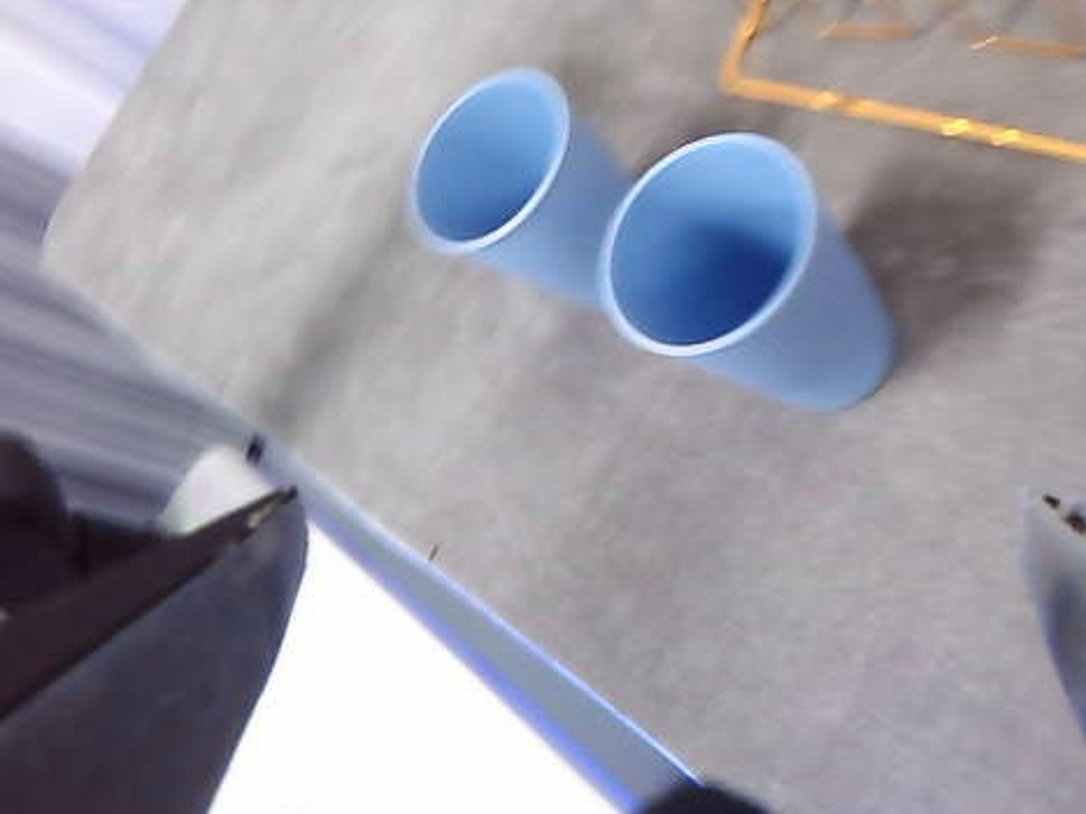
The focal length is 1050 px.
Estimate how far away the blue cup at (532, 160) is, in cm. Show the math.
Actual size ≈ 7.8 cm
Opposite edges: (495, 265), (560, 86)
Size in pixels = √((560 - 495)² + (265 - 86)²) = 190 px
Distance = focal length × actual size / size in pixels = 1050 × 7.8 / 190 = 43.1 cm
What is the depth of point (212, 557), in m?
0.106
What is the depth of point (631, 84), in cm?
55.7
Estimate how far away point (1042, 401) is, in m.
0.384
